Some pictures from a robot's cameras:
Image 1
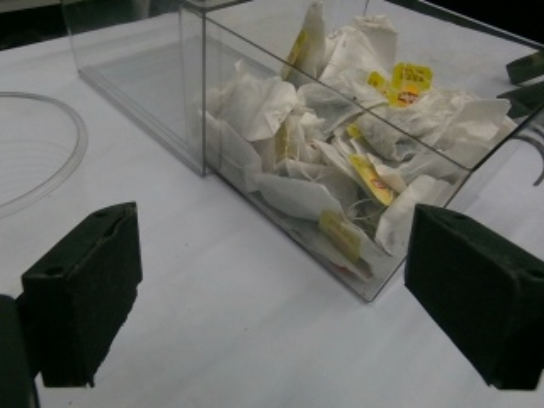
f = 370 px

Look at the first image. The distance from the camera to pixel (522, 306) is 2.7 in.
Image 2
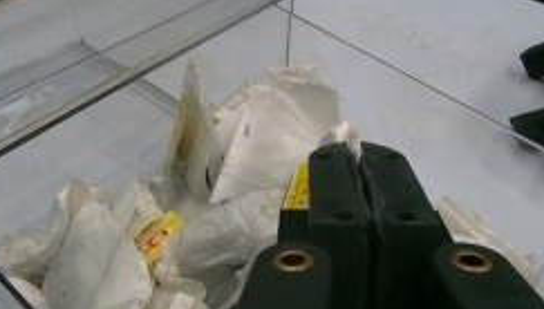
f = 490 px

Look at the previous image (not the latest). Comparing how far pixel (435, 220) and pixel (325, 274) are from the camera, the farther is pixel (325, 274).
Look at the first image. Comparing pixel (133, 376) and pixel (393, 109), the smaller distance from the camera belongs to pixel (133, 376).
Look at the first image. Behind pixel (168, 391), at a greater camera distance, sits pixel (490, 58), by 3.3 in.
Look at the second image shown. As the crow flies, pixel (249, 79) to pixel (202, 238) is 3.1 in.
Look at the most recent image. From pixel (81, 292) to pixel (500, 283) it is 5.5 in.
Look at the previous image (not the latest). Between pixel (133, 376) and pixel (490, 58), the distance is 10.6 in.
